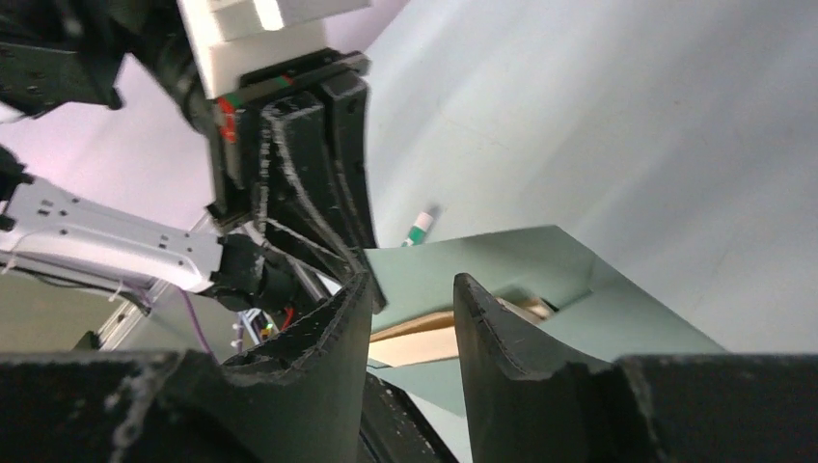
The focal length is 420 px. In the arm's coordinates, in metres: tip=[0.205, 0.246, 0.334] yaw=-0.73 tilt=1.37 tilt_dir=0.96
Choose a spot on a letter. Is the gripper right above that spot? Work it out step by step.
Letter: at (424, 338)
Going straight down, the gripper lands at: (578, 378)
Error right in the image ≈ -0.036 m
Error up in the image ≈ -0.003 m
Image right, in the arm's axes = (cos(yaw), sin(yaw)) = (cos(-0.73), sin(-0.73)) = (0.745, -0.667)
Image up, in the arm's axes = (-sin(yaw), cos(yaw)) = (0.667, 0.745)
Move = error right × image right + error up × image up = -0.036 × (0.745, -0.667) + (-0.003) × (0.667, 0.745) = (-0.029, 0.022) m
New position = tip + move = (0.205, 0.246) + (-0.029, 0.022) = (0.176, 0.268) m
Distance to move = √((-0.029)² + 0.022²) = 0.036 m
Lined up (within 0.02 m)? 0.036 ≥ 0.02, so no
